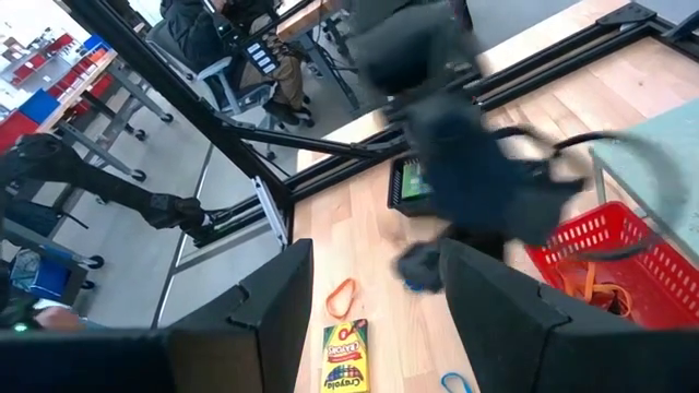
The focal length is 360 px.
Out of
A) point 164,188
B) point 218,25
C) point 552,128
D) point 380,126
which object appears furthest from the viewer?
point 164,188

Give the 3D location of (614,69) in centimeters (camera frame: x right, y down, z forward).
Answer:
(43.4, -20.4, 57.1)

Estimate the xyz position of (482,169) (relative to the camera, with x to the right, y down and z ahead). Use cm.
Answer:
(8.0, -1.5, 21.1)

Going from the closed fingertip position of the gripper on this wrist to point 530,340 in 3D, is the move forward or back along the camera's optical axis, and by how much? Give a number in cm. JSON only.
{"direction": "back", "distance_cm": 4.5}

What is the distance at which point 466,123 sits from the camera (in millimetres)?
201

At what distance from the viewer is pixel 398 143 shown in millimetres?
700

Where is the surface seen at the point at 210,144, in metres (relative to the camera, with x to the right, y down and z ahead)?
(-1.389, -0.503, 3.564)

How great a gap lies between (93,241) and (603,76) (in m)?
4.110

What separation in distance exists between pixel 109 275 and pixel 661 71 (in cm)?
356.0

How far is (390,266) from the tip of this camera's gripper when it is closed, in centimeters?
46.6

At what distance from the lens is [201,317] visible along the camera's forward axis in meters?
0.061

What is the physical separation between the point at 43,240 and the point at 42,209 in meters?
0.513

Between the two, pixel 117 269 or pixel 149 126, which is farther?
pixel 149 126

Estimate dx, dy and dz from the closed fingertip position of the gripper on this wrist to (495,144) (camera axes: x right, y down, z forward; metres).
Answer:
(0.075, -0.047, 0.096)

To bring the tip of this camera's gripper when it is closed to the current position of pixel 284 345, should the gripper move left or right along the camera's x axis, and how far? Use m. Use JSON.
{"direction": "left", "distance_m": 0.024}

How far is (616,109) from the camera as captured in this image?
0.523 metres

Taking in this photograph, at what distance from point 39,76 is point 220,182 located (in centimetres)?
258.1

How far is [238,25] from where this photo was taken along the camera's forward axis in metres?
1.843

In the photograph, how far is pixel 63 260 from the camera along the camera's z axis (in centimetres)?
278.5

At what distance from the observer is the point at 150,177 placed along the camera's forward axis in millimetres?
3847

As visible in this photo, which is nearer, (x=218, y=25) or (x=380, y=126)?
(x=380, y=126)

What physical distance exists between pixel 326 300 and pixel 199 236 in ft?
1.438

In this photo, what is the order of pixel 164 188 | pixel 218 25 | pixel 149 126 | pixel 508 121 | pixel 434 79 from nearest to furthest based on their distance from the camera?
pixel 434 79
pixel 508 121
pixel 218 25
pixel 164 188
pixel 149 126

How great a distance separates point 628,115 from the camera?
1.668 feet

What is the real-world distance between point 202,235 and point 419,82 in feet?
2.477

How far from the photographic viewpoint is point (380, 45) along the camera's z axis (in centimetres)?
25.2
